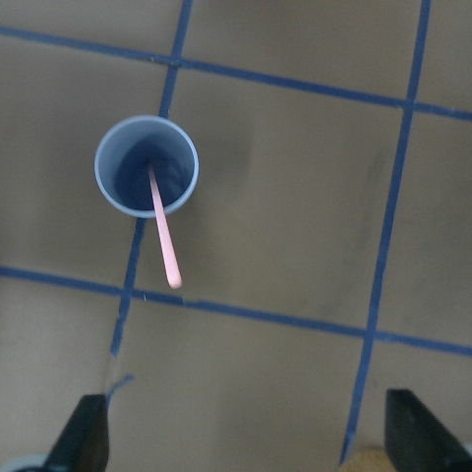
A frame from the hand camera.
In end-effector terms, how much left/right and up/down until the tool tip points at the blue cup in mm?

left by 70, up by 120

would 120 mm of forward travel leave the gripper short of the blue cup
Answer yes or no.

Yes.

